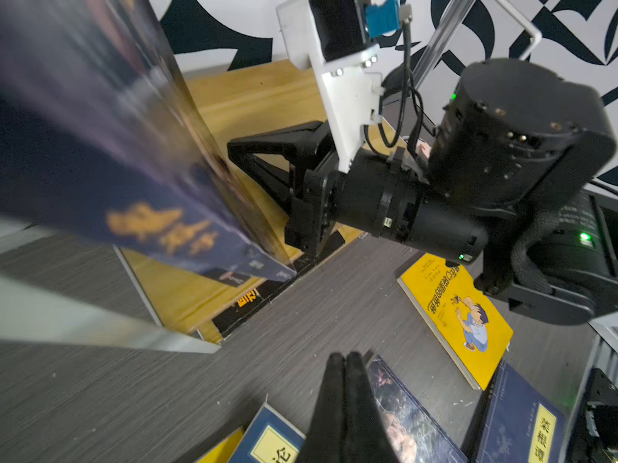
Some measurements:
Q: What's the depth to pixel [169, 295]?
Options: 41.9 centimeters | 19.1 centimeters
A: 19.1 centimeters
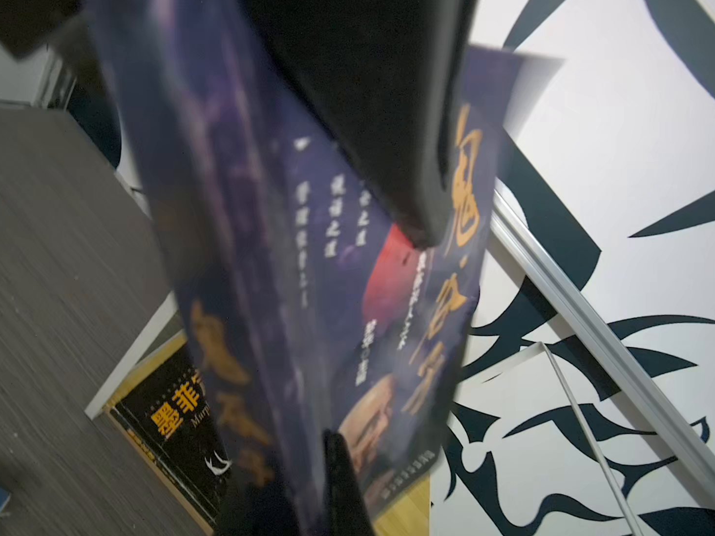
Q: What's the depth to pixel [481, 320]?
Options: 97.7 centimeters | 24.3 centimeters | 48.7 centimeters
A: 48.7 centimeters
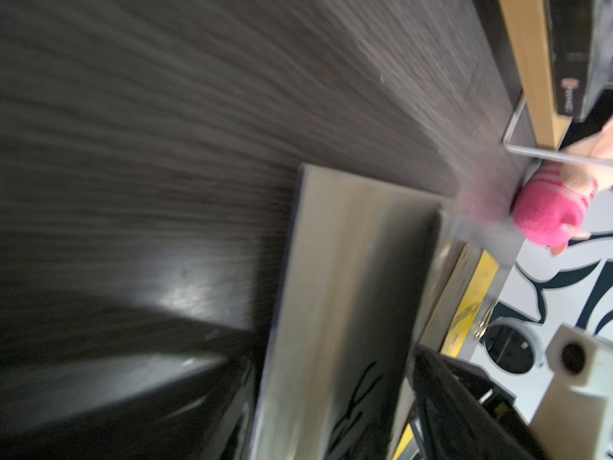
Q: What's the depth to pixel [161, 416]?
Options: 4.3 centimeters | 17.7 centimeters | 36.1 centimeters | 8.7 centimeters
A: 8.7 centimeters
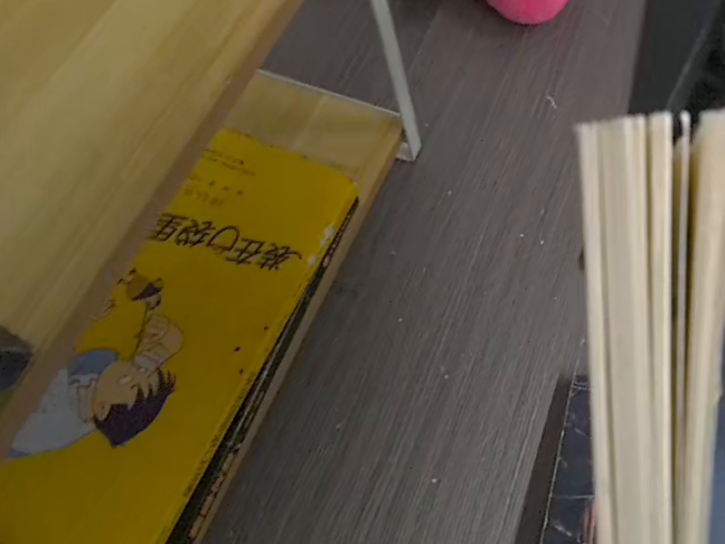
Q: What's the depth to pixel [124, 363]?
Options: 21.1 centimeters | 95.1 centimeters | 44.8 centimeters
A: 44.8 centimeters
